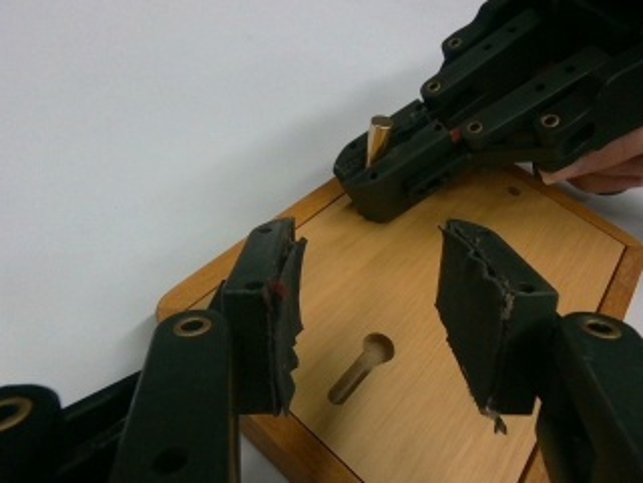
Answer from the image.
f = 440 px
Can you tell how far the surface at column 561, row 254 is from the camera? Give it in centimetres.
17.8 cm
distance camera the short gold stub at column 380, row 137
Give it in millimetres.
163 mm
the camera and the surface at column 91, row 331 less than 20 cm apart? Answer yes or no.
Yes
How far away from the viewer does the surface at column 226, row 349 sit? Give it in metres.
0.065 m
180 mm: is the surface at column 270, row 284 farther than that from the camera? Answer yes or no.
No
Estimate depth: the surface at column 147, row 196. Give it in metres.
0.186 m
